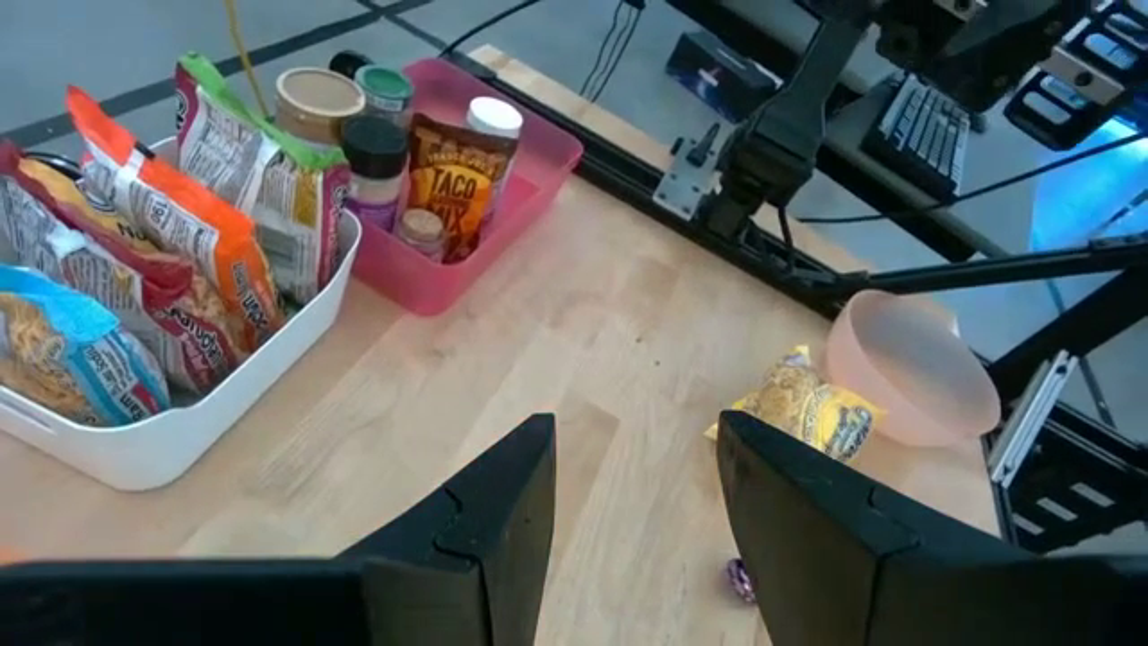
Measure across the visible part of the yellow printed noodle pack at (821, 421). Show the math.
True size ≈ 9.2 cm
Opposite edges: (767, 376), (856, 450)
Size in pixels = √((856 − 767)² + (450 − 376)²) = 116 px
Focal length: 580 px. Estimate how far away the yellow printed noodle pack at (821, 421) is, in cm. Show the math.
Depth = focal length × true size ÷ size in pixels = 580 × 9.2 ÷ 116 = 46.0 cm
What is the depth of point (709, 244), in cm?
65.8
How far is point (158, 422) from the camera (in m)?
0.270
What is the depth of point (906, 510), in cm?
6.7
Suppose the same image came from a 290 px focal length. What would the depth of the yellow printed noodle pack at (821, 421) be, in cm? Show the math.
Depth = focal length × true size ÷ size in pixels = 290 × 9.2 ÷ 116 = 23.0 cm
